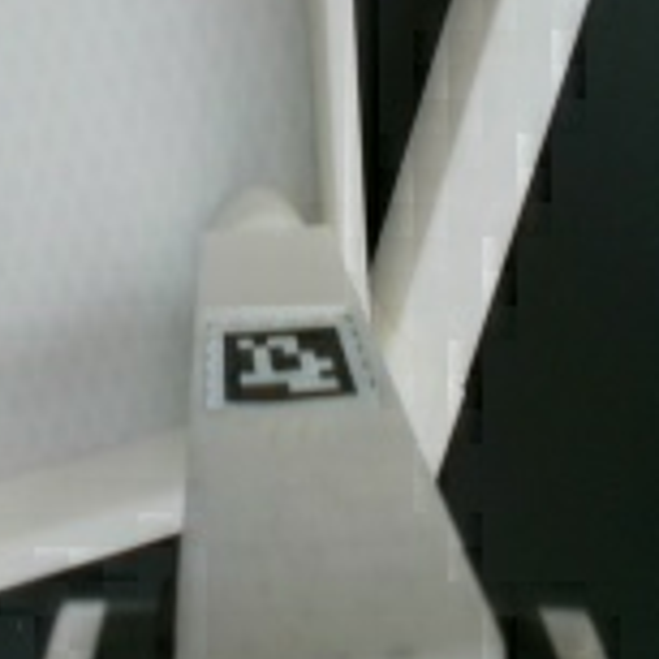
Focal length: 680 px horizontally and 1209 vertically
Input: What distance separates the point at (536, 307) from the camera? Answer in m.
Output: 0.207
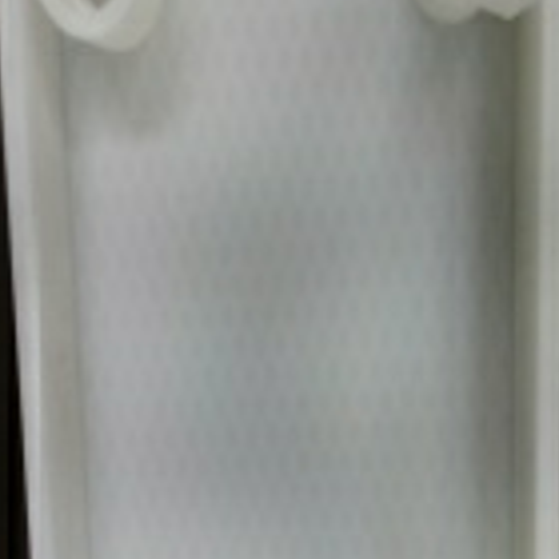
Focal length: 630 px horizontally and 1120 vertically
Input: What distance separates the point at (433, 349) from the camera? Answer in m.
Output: 0.197
